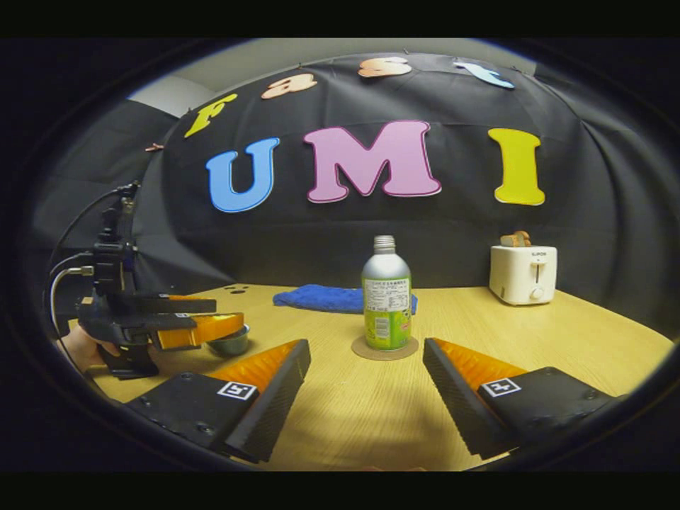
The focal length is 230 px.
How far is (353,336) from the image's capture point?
34.9cm

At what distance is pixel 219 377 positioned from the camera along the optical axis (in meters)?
0.089

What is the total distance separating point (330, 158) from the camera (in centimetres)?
58.5

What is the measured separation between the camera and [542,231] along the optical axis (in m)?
0.446

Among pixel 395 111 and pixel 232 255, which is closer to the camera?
pixel 395 111

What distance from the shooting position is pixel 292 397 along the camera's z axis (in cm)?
10.0

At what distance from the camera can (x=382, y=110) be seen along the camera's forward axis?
0.517 m

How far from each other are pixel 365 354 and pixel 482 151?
2.034 ft

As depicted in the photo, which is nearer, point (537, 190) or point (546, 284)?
point (546, 284)

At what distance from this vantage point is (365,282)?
270 mm

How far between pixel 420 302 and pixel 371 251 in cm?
21.1

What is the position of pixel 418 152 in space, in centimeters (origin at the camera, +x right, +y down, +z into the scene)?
(20.1, -31.4, 51.9)

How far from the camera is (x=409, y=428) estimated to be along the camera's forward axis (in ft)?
0.415

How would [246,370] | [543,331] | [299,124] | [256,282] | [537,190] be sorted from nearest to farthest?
1. [246,370]
2. [543,331]
3. [537,190]
4. [299,124]
5. [256,282]

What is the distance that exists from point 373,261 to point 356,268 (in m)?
0.389

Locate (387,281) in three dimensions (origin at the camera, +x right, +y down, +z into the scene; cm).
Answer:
(5.5, 3.5, 25.4)

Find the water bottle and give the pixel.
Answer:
(386, 304)

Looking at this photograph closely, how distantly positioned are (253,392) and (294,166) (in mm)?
666
